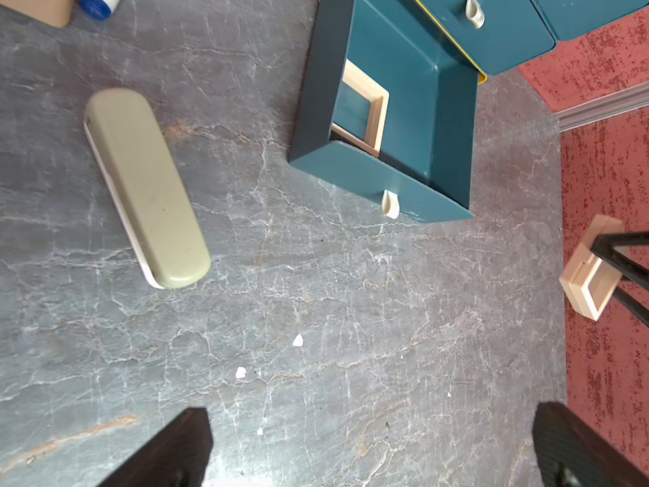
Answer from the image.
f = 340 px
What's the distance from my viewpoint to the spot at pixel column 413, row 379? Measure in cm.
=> 36.0 cm.
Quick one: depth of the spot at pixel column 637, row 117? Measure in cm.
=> 61.9 cm.
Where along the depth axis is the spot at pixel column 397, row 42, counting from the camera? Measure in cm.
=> 37.3 cm.
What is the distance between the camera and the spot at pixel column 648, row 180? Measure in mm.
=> 590 mm.
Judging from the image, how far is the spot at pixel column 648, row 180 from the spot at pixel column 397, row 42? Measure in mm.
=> 609 mm.
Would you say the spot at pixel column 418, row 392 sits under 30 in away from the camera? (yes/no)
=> Yes.
